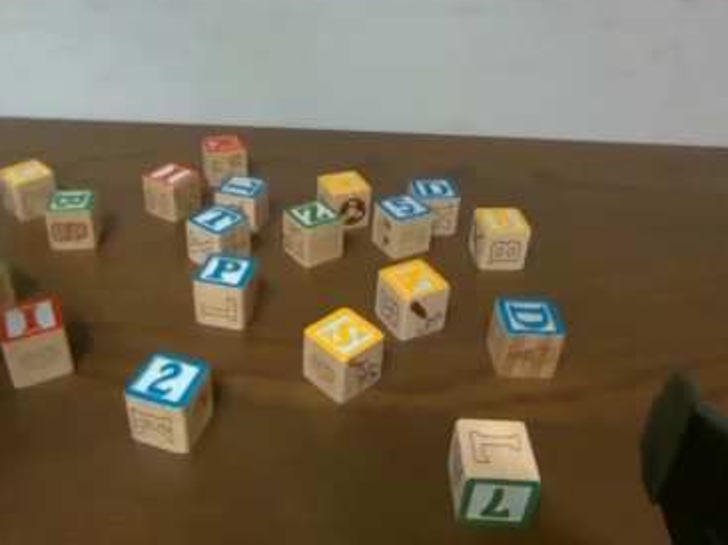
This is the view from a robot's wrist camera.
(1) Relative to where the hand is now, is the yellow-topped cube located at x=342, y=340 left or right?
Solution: Should be right.
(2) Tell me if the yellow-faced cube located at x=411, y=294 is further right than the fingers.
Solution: yes
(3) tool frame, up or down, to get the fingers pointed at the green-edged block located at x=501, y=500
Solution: In the gripper's own frame, the vertical direction toward the green-edged block located at x=501, y=500 is down.
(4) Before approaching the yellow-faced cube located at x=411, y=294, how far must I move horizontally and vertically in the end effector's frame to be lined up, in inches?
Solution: To center the yellow-faced cube located at x=411, y=294 on the tool axis, the gripper moves 2.0 inches right and 4.1 inches down.
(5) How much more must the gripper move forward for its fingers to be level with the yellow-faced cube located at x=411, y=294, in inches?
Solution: 9.0 inches in the pointing direction.
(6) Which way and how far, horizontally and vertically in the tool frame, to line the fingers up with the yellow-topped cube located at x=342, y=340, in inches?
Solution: Move the gripper 0.5 inches right and 4.2 inches down.
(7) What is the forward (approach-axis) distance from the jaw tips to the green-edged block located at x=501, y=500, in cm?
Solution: About 11.7 centimeters, forward only.
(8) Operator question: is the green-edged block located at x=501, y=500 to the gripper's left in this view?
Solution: no
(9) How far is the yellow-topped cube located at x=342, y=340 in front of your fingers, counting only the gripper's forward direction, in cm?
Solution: Around 19.1 centimeters to go.
